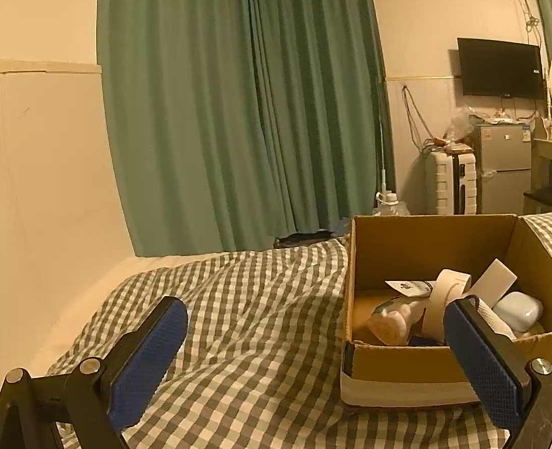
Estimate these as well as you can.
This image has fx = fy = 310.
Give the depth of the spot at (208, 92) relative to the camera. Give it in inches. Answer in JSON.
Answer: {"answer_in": 55.5}
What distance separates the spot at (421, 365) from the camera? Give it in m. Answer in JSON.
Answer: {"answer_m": 0.192}
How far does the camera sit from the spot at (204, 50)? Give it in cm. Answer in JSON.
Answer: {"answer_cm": 136.3}
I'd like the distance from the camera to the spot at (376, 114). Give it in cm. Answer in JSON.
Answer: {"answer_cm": 210.9}
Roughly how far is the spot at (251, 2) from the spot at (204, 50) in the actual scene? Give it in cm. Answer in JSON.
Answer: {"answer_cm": 104.4}
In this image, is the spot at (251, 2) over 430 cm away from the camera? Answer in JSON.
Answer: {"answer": false}
